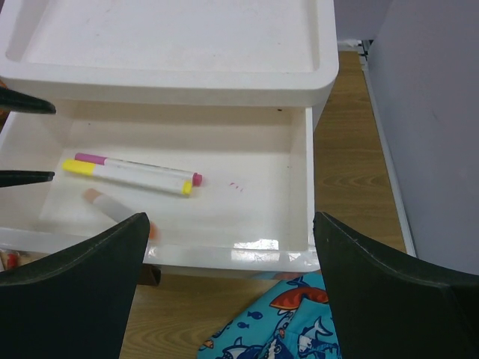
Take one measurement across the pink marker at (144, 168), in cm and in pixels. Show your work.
Real span: about 12.4 cm
Edges: (76, 155), (201, 180)
Apparent span = sqrt((201 - 76)^2 + (180 - 155)^2) = 127 px
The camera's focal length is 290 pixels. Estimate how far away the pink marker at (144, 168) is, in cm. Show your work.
Depth = focal length * real span / apparent span = 290 * 12.4 / 127 = 28.3 cm
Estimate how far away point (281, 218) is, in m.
0.269
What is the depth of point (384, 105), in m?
0.572
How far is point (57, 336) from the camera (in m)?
0.075
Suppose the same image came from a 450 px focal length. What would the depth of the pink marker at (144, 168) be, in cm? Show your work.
Depth = focal length * real span / apparent span = 450 * 12.4 / 127 = 43.9 cm
